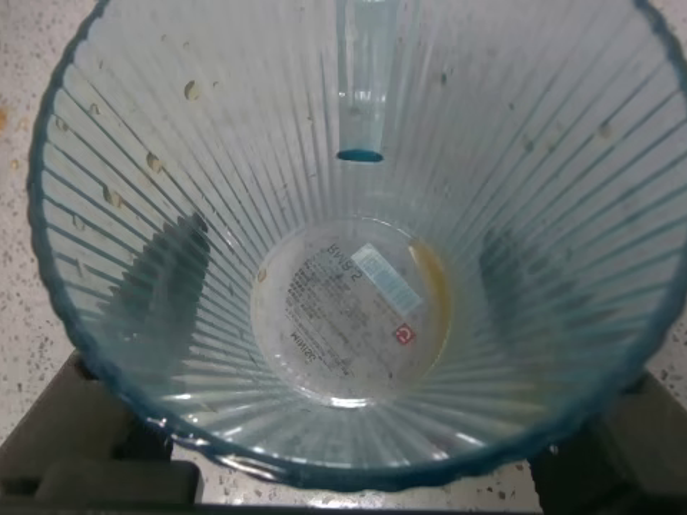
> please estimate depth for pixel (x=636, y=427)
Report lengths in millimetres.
77 millimetres
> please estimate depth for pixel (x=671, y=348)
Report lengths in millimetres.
172 millimetres
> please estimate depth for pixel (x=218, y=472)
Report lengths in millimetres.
186 millimetres
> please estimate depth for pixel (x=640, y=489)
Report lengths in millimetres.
69 millimetres
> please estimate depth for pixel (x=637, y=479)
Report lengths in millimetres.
70 millimetres
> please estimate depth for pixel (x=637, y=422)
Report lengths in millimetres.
77 millimetres
